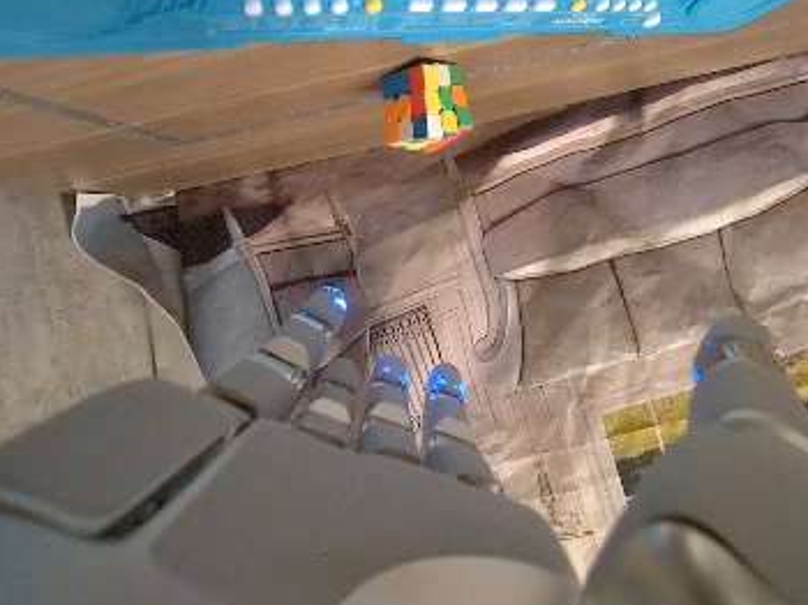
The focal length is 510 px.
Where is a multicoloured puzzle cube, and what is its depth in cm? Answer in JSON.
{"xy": [425, 100], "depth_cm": 43.5}
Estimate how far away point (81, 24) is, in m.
0.18
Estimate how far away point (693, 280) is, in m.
0.81
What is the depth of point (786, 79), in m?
0.74
